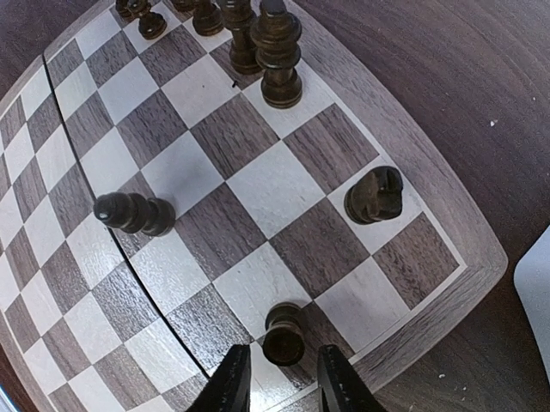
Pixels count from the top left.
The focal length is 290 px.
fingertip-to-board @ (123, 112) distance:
135 mm
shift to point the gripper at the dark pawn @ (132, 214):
Left 51 mm, up 48 mm
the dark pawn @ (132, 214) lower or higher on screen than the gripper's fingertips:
Higher
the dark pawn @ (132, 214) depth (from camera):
90 mm
